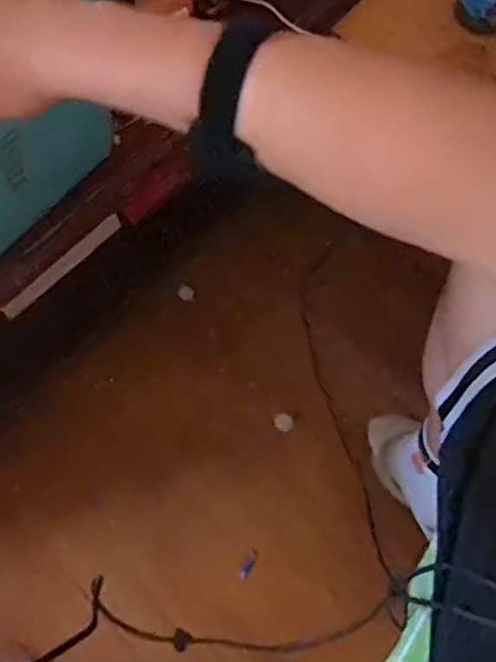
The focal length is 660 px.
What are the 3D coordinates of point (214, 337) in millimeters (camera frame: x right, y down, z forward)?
(-56, 6, 1142)

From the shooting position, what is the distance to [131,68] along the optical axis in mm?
320

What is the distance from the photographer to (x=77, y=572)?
3.546ft

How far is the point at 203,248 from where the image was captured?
111.6 cm

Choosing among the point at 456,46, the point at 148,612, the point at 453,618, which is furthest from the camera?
the point at 148,612

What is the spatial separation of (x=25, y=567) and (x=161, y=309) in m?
0.438

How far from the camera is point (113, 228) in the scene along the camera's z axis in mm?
1056

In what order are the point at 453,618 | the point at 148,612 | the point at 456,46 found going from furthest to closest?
1. the point at 148,612
2. the point at 456,46
3. the point at 453,618

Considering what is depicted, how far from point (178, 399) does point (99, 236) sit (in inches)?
12.03

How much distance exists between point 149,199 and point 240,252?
176 mm

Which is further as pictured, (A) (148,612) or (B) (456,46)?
(A) (148,612)

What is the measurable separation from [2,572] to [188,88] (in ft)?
3.114

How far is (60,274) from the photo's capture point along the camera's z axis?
107.8 cm

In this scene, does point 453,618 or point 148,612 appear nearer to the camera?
point 453,618

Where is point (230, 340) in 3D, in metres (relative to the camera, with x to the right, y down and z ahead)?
(-0.029, 0.012, 1.138)

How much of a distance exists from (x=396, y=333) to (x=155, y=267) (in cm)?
42.0

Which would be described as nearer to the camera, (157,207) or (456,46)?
(456,46)

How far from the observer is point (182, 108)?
31.3 cm

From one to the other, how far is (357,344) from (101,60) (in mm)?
831

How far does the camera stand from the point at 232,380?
1.143m

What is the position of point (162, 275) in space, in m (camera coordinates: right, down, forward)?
(-0.147, -0.099, 1.134)

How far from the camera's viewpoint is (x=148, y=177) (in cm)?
107.9

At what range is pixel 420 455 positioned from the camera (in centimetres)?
87.6
